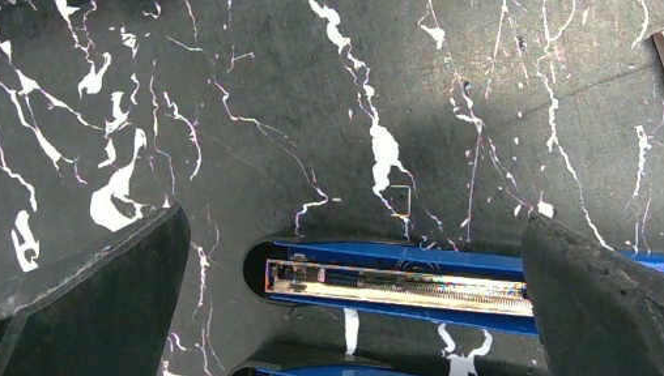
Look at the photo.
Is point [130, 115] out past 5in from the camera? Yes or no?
yes
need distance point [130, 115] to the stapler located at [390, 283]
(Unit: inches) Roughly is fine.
5
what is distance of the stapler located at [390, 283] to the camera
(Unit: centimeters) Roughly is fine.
21
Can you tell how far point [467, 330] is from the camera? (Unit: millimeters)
236
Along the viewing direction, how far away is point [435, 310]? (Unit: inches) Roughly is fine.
8
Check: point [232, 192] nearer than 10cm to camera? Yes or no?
no
